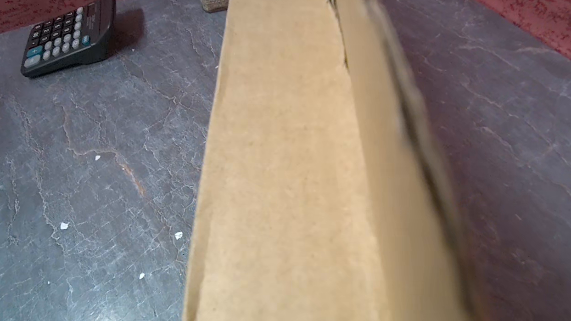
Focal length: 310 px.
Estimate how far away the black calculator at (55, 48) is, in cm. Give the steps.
Physical size ~ 14.2 cm
Edge pixels: (21, 67), (114, 17)
Size in pixels = sqrt((114 - 21)**2 + (67 - 17)**2) = 106 px
Depth = focal length * physical size / size in pixels = 310 * 14.2 / 106 = 41.5 cm
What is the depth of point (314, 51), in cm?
12.8
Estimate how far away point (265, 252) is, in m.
0.08
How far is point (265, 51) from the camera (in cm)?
12.8
